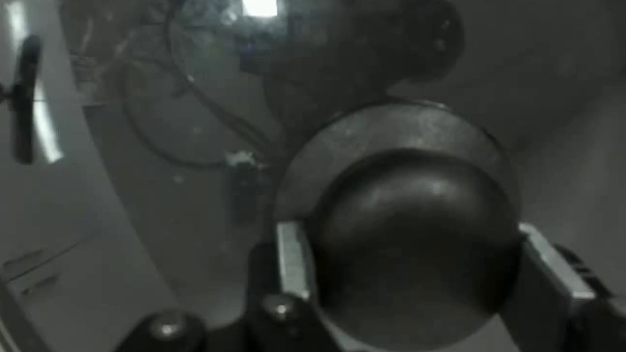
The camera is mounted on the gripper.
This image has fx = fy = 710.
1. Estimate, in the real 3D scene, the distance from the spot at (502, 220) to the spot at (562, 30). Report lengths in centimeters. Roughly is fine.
About 7 centimeters.
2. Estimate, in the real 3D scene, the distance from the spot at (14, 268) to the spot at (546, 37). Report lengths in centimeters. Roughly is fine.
About 16 centimeters.
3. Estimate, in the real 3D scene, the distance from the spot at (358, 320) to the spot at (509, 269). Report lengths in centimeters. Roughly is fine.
About 3 centimeters.
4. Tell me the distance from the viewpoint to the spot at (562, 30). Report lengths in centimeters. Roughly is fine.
About 18 centimeters.
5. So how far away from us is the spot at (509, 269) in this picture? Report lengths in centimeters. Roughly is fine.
About 15 centimeters.
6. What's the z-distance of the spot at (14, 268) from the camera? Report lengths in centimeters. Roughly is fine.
About 19 centimeters.
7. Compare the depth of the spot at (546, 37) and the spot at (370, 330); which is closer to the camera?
The spot at (370, 330).
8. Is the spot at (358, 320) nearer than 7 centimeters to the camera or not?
No.
